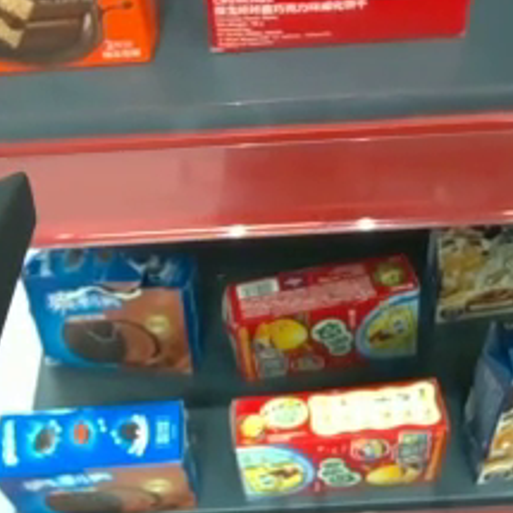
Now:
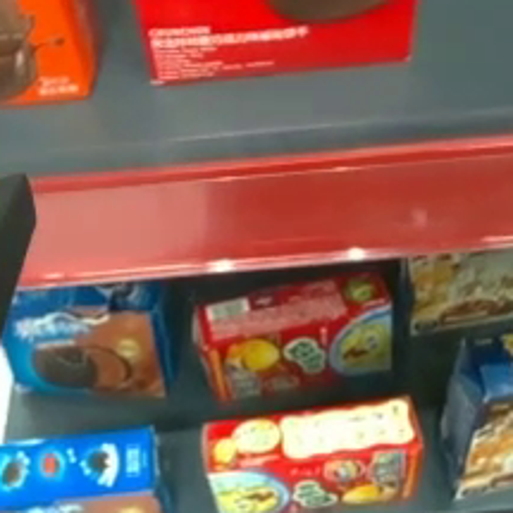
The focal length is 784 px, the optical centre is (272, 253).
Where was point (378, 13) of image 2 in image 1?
out of view
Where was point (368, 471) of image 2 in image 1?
[393, 451]
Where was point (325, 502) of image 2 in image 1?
[349, 481]
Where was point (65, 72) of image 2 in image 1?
[130, 36]
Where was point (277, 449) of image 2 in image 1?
[305, 426]
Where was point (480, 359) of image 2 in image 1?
[509, 342]
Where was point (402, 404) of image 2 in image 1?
[428, 386]
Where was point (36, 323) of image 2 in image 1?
[69, 296]
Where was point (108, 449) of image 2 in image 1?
[138, 420]
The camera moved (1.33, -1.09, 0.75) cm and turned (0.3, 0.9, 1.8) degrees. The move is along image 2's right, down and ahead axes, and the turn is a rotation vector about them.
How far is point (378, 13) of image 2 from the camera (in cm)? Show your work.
In image 1: out of view, so can't triangulate
Depth by eye ≈ 25.8 cm
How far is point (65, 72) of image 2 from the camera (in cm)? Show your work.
In image 1: (130, 36)
Lens distortion: small
Corrected for the turn = (130, 36) rotated by (-0.3, -0.9, -1.8) degrees = (111, 45)
Disparity in x = 111 - 65 = 46 px
Pixels from centre = 111 - 272 = -161 px
Depth = (focal length × move right - pixels from centre × move ahead) / disparity = (784 × 1.33 - (-161) × 0.75) / 46 = (1042.72 - (-120.75)) / 46 = 1163.47 / 46 = 25.3 cm
